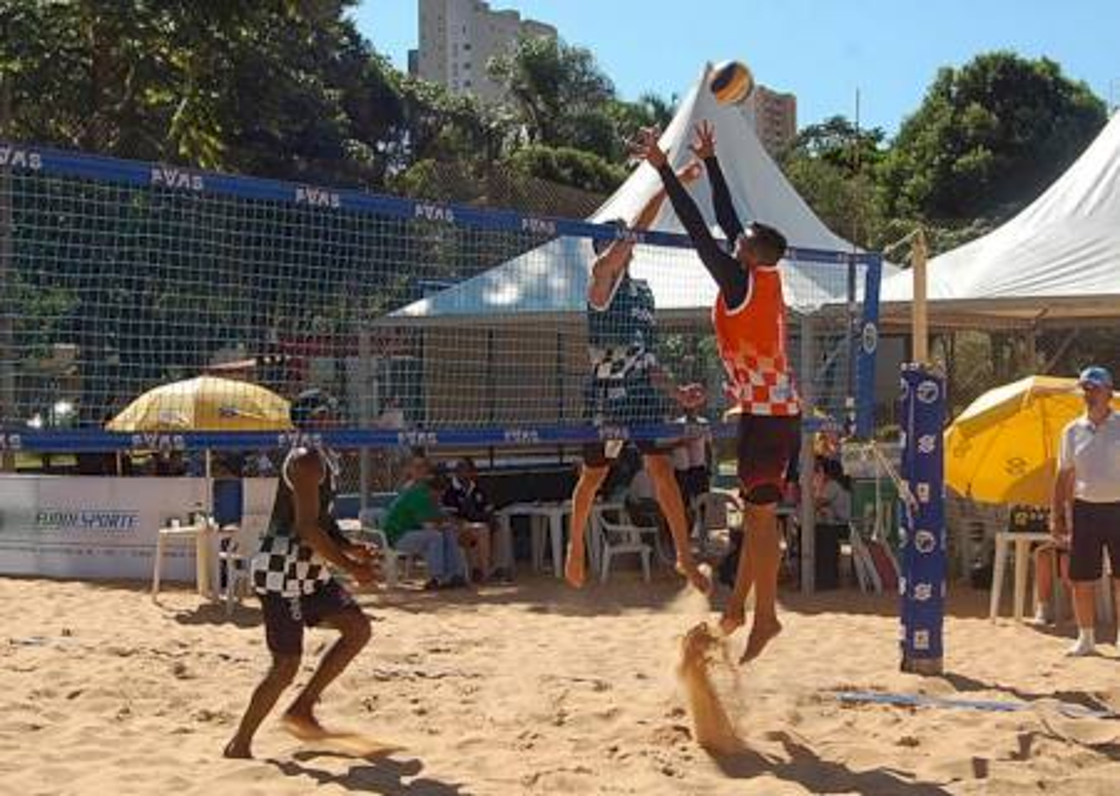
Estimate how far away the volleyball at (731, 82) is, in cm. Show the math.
Edge pixels: (709, 82), (754, 82)
Actual size ≈ 21.4 cm
Size in pixels = 754 - 709 = 45 px
Focal length ≈ 1530 px
Distance = focal length * actual size / size in pixels = 1530 * 21.4 / 45 = 727.6 cm
